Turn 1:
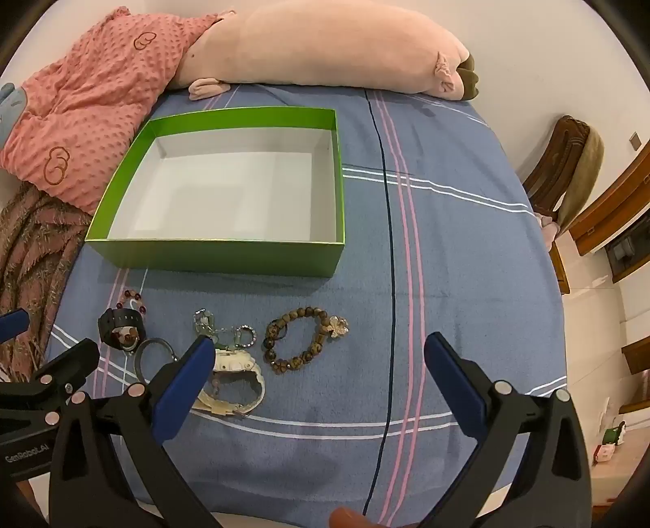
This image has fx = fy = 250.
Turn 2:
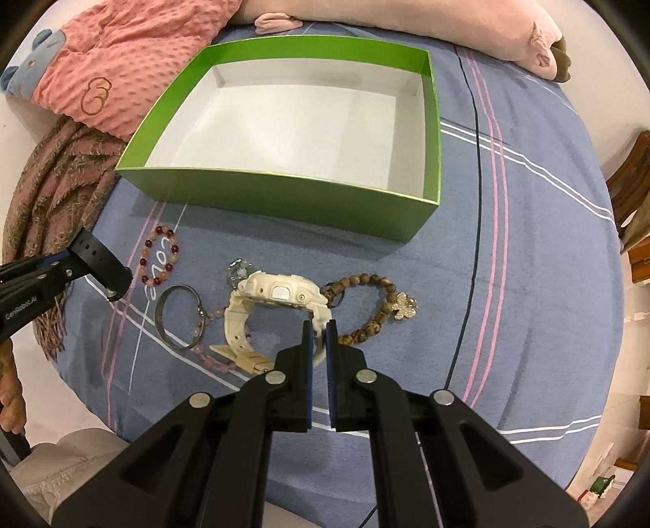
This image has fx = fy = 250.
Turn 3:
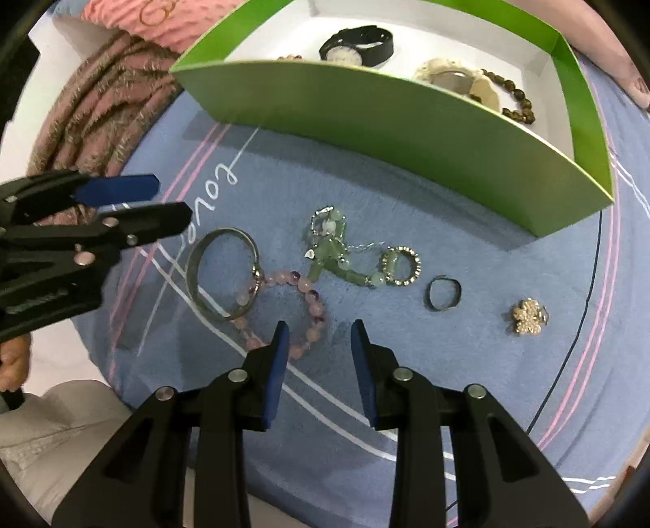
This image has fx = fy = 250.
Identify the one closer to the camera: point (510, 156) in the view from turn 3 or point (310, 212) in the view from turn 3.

Point (510, 156) in the view from turn 3.

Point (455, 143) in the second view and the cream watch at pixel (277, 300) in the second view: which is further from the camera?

Point (455, 143) in the second view.

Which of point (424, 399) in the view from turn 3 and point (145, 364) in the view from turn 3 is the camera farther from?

Point (145, 364) in the view from turn 3.

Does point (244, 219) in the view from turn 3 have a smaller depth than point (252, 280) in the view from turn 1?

Yes.

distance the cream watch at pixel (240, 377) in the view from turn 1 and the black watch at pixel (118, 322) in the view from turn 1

0.129 m.

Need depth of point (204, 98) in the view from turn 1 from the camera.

0.400 m.

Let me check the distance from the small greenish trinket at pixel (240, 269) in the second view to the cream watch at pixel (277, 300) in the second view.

0.094 m.

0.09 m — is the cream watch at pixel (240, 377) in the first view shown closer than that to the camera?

No.

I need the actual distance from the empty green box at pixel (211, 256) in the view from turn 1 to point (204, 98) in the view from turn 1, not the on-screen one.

0.414 m.

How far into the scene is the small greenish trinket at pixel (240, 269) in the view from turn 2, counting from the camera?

0.206 m.

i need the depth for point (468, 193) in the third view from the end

0.346 m.

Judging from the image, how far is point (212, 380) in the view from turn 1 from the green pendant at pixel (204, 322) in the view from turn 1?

0.060 m.

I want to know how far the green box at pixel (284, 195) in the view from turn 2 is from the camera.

0.172 m.

